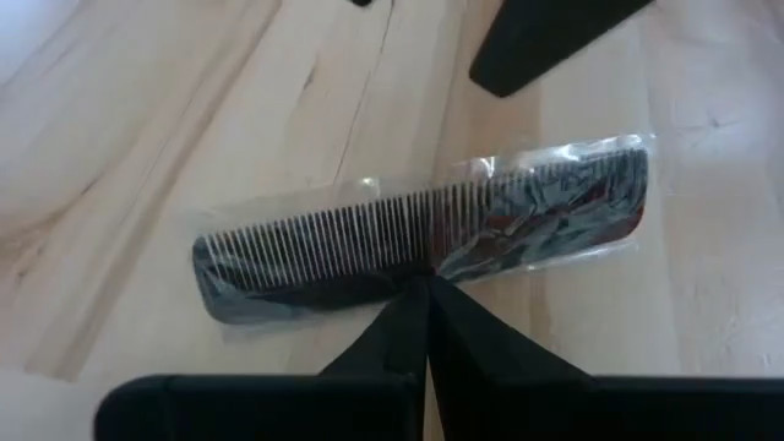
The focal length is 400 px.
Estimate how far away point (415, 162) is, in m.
0.13
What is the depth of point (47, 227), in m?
0.11
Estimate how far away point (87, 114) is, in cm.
13.1
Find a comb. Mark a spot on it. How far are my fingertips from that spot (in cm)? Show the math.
Where the fingertips would meet: at (431, 293), depth: about 11.0 cm
Comb: at (331, 259), depth: about 10.5 cm
Forward = object depth - fingertip depth = 10.5 - 11.0 = -0.5 cm
Right of the fingertips: about -2.7 cm
Down from the fingertips: about -1.0 cm
Total distance = sqrt(forward^2 + right^2 + down^2) = sqrt((-0.5)^2 + (-2.7)^2 + (-1.0)^2) = 2.9 cm
